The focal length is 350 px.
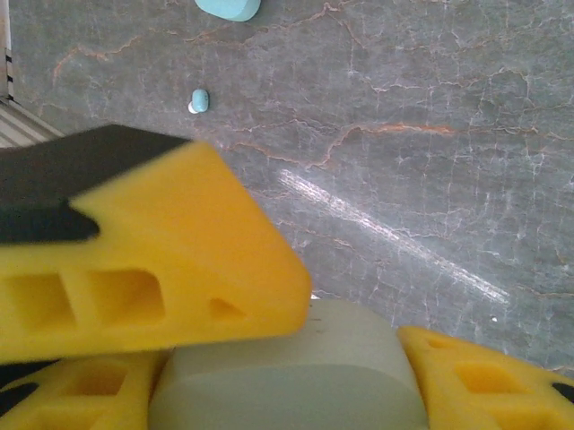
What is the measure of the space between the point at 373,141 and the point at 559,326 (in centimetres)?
19.3

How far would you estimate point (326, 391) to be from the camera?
0.07 m

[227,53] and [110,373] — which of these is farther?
[227,53]

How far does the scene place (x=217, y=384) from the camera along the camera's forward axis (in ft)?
0.21

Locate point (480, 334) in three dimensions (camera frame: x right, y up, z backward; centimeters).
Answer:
(15.4, -10.0, -28.3)

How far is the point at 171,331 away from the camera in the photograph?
0.178 feet

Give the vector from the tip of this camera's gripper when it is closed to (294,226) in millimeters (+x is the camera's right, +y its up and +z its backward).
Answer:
(3, 21, -247)

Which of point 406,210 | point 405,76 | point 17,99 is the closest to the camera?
point 405,76

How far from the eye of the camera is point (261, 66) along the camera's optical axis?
1.016 feet

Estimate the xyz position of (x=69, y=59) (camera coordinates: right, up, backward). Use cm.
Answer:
(-27.5, 19.0, -43.2)

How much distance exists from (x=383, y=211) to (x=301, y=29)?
164mm

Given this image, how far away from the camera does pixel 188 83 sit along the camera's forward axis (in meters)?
0.35

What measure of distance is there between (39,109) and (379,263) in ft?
1.68

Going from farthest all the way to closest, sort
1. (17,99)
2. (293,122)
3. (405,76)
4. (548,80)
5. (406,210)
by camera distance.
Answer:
(17,99) → (293,122) → (406,210) → (405,76) → (548,80)

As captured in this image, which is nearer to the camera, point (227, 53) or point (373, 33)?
point (373, 33)

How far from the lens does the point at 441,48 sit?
241mm

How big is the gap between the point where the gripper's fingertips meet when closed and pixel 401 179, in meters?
0.21

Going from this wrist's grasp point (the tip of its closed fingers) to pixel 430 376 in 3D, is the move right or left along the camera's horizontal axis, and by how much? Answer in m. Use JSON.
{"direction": "right", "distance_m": 0.028}

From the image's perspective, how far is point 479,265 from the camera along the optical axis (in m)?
0.27

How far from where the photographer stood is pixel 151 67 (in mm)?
372

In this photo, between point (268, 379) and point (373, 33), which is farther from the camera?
point (373, 33)

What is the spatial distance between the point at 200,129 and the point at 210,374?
32.9 cm

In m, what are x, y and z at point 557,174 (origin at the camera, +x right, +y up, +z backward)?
(0.176, 0.025, -0.229)

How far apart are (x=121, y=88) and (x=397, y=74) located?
1.024ft

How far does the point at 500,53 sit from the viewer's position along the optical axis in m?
0.23

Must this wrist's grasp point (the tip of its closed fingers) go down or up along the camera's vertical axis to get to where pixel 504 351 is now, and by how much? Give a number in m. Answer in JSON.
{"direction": "down", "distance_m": 0.076}

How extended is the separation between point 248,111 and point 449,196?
0.19 m
